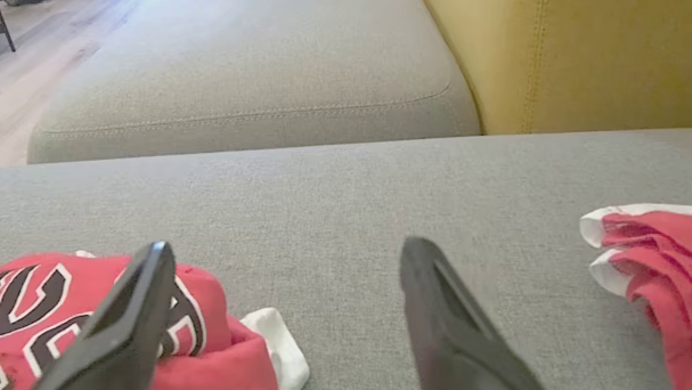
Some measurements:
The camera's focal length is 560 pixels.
what is distance of pixel (79, 88) to the camera
Use cm.
About 69.5 centimeters
Camera-to-pixel (338, 192) range in cm?
About 39.4 centimeters
So is pixel (367, 303) further from the camera than 45 centimeters, would you say?
No
Compare pixel (618, 42) with pixel (268, 389): which one is closer to the camera?
Pixel (268, 389)
